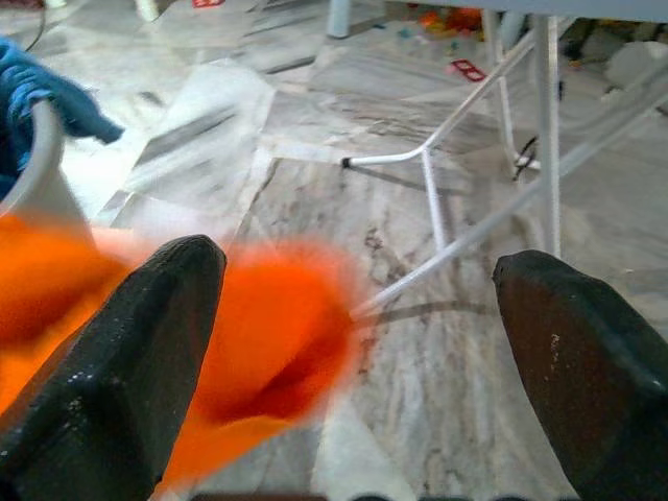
Q1. Which is further off, the point at (70,102) or the point at (395,418)?
A1. point at (395,418)

Q2. Need depth of the point at (148,101) from the camera. In cm, please. Leave out the unit.
A2. 135.7

Q3. how far away is the point at (553,342) from the camera in this shot
In cm, please. Leave out the unit.
A3. 7.6

